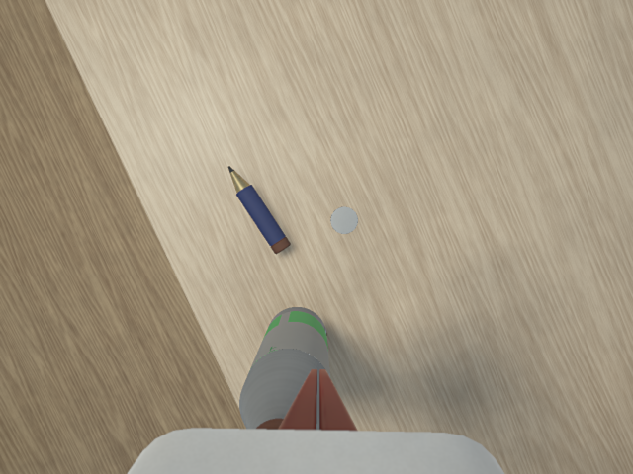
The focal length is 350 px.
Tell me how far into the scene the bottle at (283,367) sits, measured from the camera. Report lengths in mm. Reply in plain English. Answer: The estimated depth of the bottle at (283,367) from the camera is 205 mm.
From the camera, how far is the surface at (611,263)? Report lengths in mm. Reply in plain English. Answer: The surface at (611,263) appears at a camera distance of 326 mm.
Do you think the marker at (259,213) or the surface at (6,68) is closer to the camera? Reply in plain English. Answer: Comparing how far the marker at (259,213) and the surface at (6,68) are from the camera, the nearer is the marker at (259,213).
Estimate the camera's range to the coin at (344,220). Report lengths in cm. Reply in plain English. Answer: The coin at (344,220) appears at a camera distance of 32.2 cm.
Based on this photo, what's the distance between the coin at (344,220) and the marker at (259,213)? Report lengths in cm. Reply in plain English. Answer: The direct distance between the coin at (344,220) and the marker at (259,213) works out to 7.7 cm.
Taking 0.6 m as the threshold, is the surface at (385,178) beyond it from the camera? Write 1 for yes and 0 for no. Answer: 0
